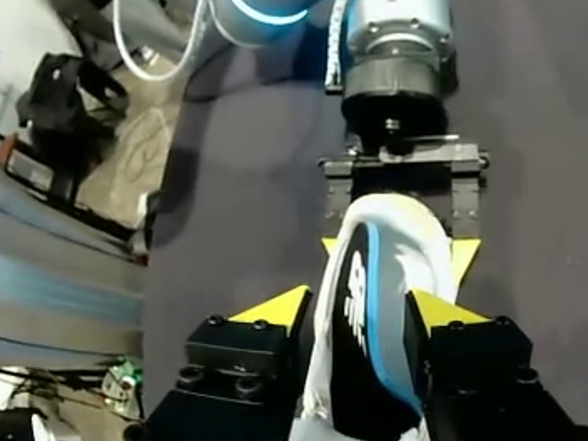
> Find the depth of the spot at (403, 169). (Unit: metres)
Maybe 0.258 metres.
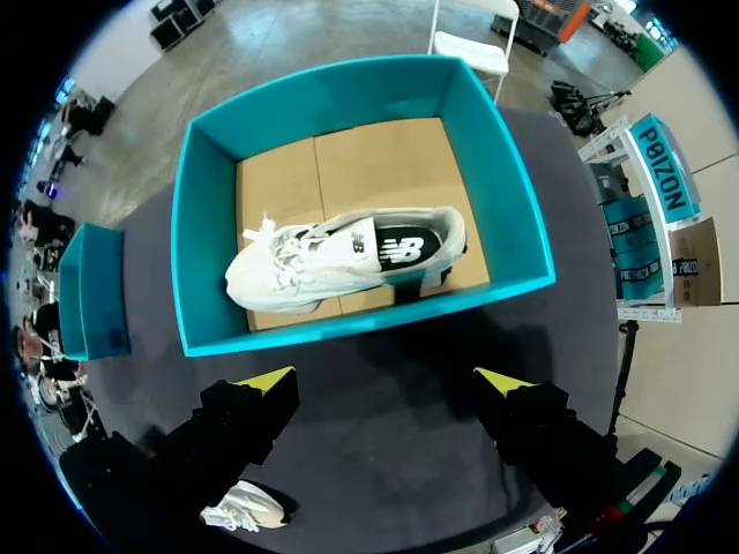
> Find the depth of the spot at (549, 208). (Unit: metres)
Maybe 0.335 metres.
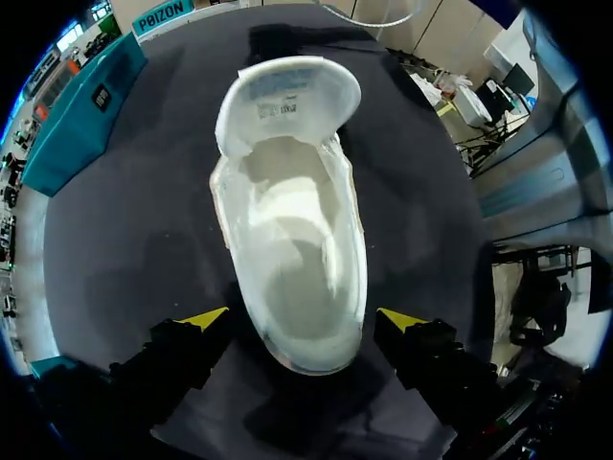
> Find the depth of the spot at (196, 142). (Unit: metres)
Maybe 0.227 metres.
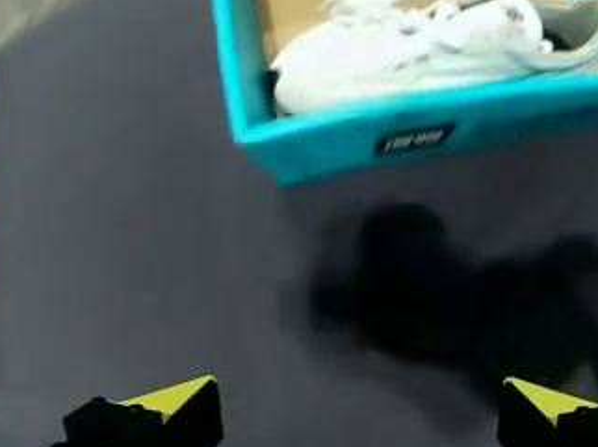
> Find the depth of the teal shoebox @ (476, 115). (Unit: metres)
Maybe 0.223 metres.
